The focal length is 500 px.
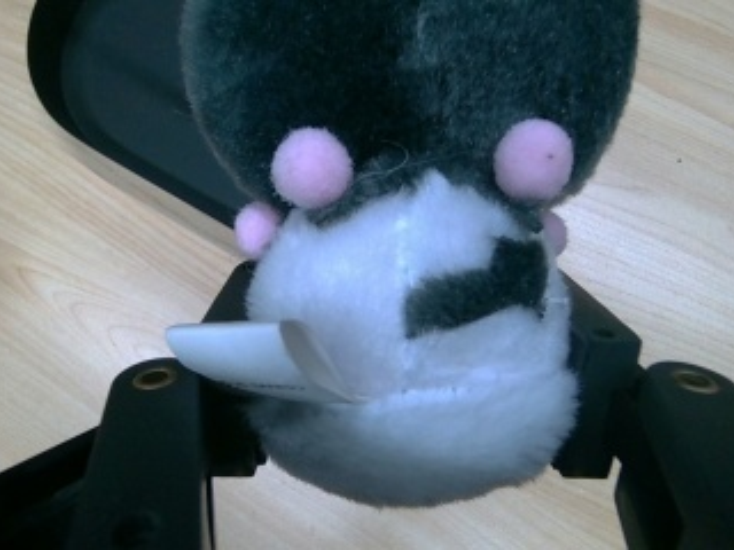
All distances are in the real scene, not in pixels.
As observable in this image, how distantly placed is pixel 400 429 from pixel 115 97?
331mm

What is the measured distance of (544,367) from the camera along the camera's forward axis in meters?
0.07

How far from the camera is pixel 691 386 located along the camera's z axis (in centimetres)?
7.2

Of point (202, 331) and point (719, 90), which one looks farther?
point (719, 90)

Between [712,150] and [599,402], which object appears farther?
[712,150]

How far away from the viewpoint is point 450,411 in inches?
2.66

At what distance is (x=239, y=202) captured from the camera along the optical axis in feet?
0.99

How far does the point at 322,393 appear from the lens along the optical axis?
0.07 m

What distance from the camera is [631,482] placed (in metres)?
0.07

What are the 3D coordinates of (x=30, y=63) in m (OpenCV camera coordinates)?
(-0.211, -0.133, 0.304)

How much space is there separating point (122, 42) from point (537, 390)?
1.160 feet

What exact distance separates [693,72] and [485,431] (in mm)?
310

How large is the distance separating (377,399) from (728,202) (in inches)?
11.51

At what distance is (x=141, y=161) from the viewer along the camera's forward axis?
31.1 cm

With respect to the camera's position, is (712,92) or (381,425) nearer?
(381,425)

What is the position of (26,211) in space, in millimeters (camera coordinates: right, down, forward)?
(-222, -41, 316)

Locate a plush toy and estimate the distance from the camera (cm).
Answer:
[407, 230], 6.6 cm

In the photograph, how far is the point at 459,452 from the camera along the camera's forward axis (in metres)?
0.07
